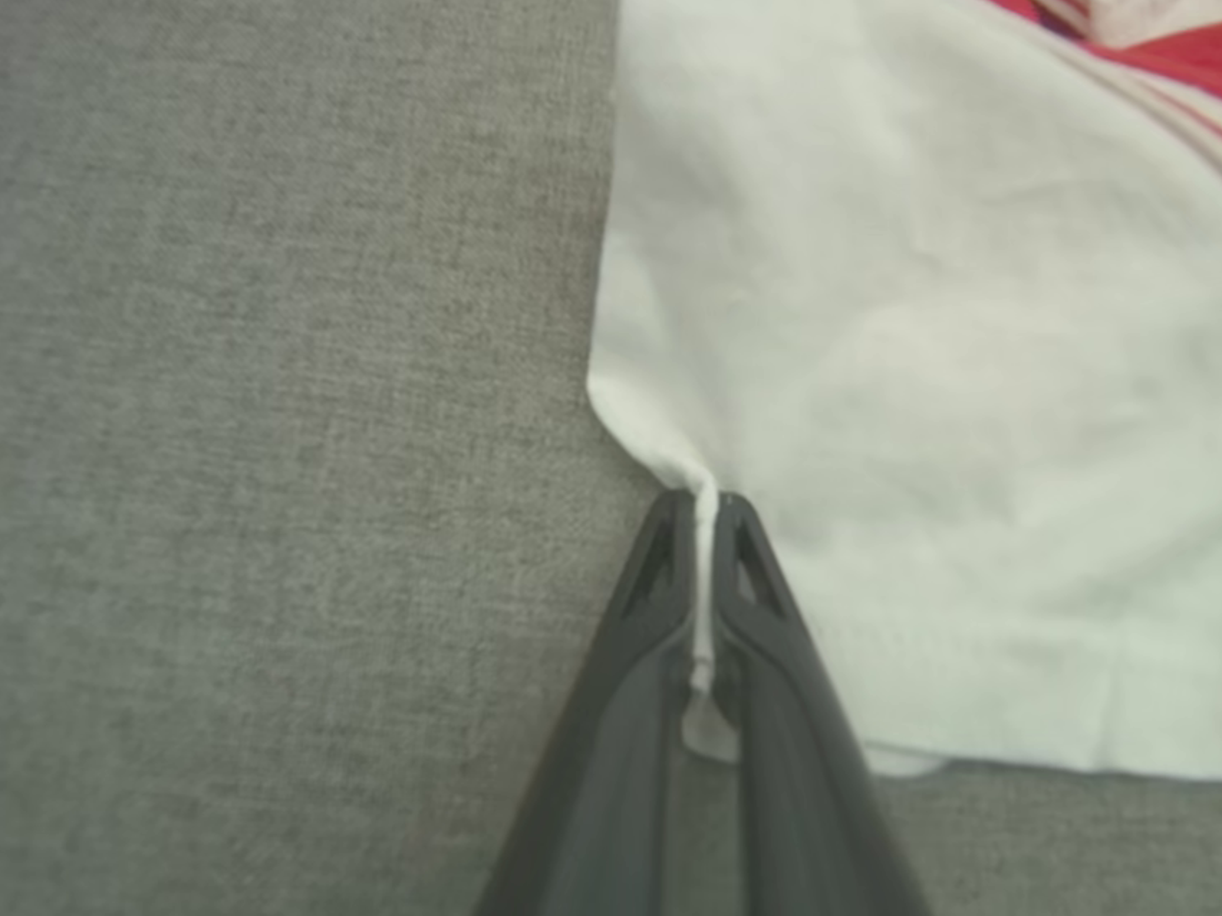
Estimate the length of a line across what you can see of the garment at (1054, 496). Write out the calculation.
True span: about 9.7 cm
Edges: (1048, 764), (1065, 39)
Span in pixels = sqrt((1065 - 1048)^2 + (764 - 39)^2) = 725 px
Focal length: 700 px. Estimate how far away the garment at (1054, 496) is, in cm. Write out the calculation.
Depth = focal length * true span / span in pixels = 700 * 9.7 / 725 = 9.4 cm
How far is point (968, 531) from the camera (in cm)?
9.4
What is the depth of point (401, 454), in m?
0.093
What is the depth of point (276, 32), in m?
0.114
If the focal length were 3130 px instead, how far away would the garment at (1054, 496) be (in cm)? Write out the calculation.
Depth = focal length * true span / span in pixels = 3130 * 9.7 / 725 = 41.9 cm
